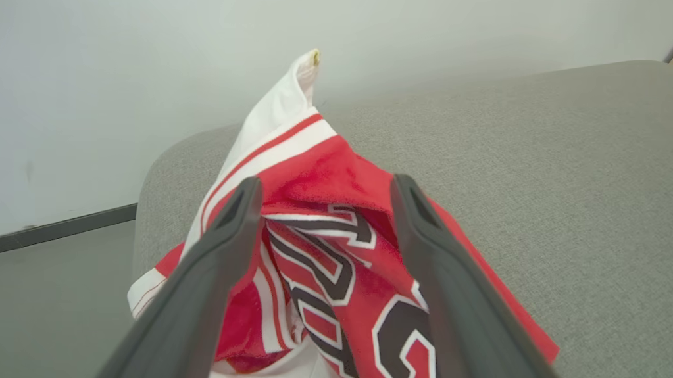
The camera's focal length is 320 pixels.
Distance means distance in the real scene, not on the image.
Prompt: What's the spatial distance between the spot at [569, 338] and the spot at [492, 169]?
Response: They're about 16.5cm apart.

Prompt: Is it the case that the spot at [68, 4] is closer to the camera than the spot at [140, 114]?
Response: Yep

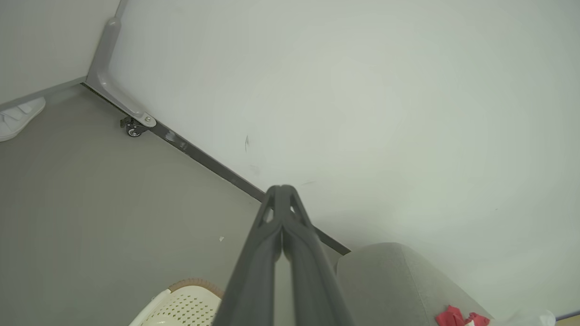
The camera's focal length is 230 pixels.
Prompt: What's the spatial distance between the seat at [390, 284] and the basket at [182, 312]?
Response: They're about 49.8cm apart.

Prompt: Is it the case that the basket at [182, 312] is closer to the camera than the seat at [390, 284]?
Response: Yep

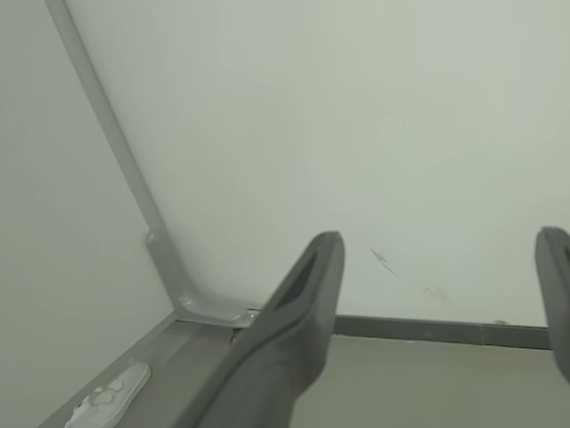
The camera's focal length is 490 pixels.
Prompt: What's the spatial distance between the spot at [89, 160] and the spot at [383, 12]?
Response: They're about 56.2cm apart.

